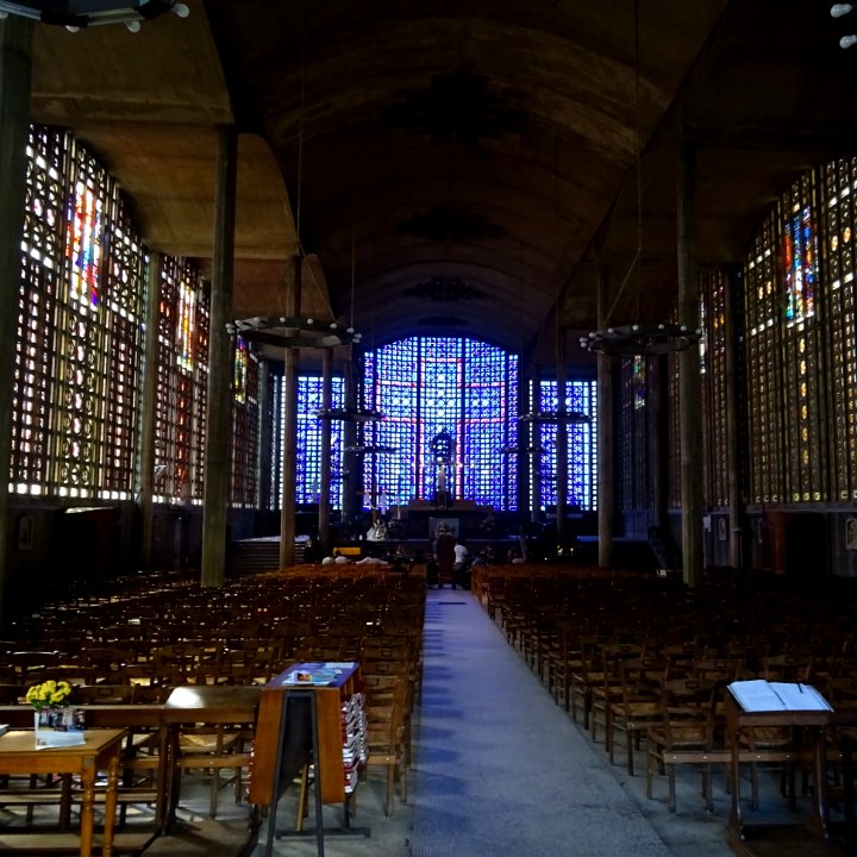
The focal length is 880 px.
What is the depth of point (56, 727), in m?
4.367
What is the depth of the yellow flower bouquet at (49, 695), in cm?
435.5
